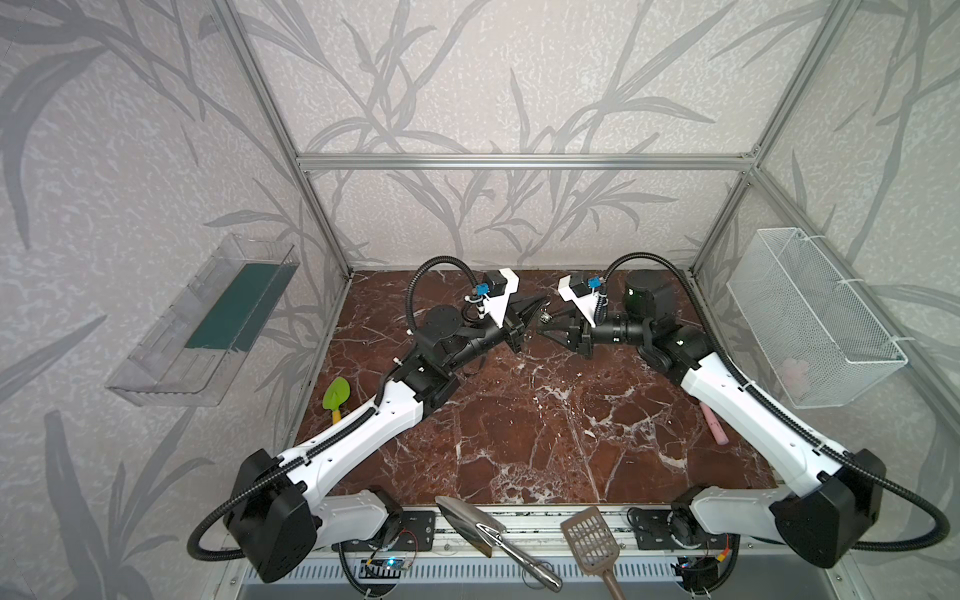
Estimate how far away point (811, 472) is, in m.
0.409
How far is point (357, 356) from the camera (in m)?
1.030
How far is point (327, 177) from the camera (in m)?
1.008
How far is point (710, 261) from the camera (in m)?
1.213
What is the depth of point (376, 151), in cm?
95.6
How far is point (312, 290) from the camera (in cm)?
108.4
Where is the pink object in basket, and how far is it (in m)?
(794, 373), 0.745 m
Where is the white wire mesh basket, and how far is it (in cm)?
(828, 359), 63.2 cm
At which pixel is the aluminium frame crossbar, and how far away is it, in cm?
(304, 162), 94.2 cm
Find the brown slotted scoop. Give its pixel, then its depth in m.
(590, 539), 0.727 m
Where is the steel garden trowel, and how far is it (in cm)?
(483, 532), 73.8 cm
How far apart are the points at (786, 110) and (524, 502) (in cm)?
107.2
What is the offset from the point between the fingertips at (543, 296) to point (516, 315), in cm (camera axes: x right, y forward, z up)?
-5.0, -4.7, -3.2
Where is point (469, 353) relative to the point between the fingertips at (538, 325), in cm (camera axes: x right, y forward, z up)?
-11.8, -8.6, -3.8
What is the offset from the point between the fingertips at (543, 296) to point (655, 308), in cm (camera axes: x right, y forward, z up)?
15.4, -10.4, -2.0
